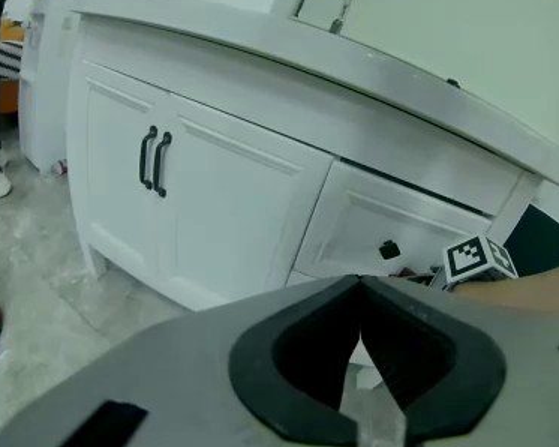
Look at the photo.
<question>Is a pale worktop visible? Reply YES or NO.</question>
<answer>YES</answer>
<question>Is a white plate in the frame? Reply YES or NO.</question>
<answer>NO</answer>
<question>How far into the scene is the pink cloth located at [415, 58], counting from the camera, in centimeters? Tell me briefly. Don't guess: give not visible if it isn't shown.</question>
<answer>not visible</answer>
<question>Of the point at [325, 42] and the point at [474, 231], which is a longer way from the camera? Tell me briefly.</question>
<answer>I think the point at [474, 231].</answer>
<question>Next, the distance between the point at [529, 147] and the point at [176, 51]. I need it in centimeters. Tell me briefly.</question>
<answer>About 54 centimetres, straight-line.</answer>
